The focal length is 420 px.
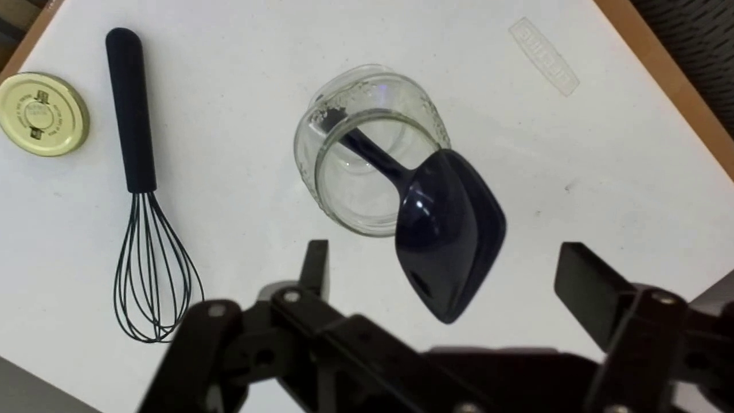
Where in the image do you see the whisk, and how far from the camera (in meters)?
(132, 115), 0.325 meters

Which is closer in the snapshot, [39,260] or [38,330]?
[39,260]

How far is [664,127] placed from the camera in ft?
1.249

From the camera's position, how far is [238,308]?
10.9cm

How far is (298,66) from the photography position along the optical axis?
339 mm

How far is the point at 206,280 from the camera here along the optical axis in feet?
1.325

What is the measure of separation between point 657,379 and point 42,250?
18.27 inches

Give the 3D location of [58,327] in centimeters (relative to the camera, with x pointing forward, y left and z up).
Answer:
(41.3, 30.2, -11.7)

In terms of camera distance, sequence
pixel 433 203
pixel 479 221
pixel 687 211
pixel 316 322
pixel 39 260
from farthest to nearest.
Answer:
pixel 687 211 > pixel 39 260 > pixel 433 203 > pixel 479 221 > pixel 316 322

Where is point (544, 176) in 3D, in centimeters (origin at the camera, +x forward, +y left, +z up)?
(38.9, -16.4, 2.9)

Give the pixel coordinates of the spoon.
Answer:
(442,229)

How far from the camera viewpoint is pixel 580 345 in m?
0.462

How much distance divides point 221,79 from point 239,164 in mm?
71

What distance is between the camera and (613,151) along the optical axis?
15.18 inches

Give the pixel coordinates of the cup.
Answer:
[355, 198]

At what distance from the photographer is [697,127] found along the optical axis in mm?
400

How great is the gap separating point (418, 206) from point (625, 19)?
0.327 metres

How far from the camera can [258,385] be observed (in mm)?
456

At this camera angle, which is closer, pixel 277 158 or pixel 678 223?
pixel 277 158

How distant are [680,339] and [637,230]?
0.382 meters
